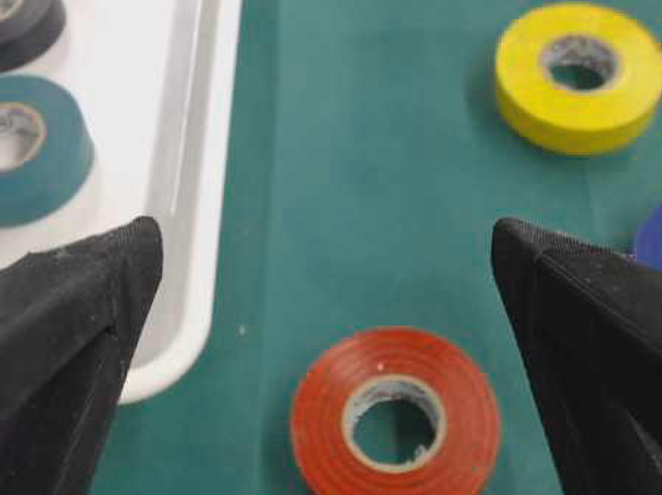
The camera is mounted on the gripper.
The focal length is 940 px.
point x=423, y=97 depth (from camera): 43.7 cm
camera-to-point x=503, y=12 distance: 46.2 cm
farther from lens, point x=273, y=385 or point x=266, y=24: point x=266, y=24
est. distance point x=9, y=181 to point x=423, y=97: 19.0 cm
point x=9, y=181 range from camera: 39.6 cm
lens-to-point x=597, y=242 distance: 39.5 cm
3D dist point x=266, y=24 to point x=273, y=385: 19.2 cm
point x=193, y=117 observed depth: 42.8 cm
